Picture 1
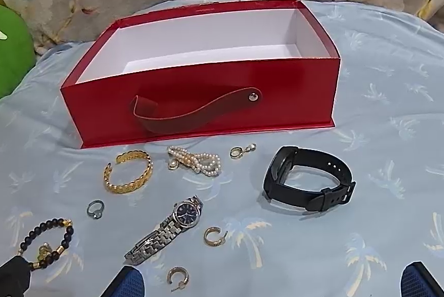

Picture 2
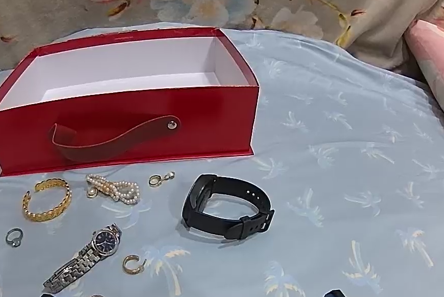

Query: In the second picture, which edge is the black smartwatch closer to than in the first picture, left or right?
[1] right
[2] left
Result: 2
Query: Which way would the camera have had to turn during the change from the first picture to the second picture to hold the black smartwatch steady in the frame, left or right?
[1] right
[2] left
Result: 2
